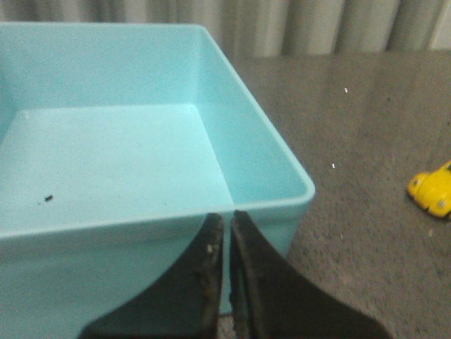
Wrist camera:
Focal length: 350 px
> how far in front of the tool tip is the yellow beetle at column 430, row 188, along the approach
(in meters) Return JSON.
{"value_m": 0.203}
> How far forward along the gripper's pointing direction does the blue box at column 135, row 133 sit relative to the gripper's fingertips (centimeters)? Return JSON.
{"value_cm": 28.3}
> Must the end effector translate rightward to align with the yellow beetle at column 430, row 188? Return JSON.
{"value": true}
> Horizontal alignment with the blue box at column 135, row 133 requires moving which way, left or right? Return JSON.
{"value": "left"}
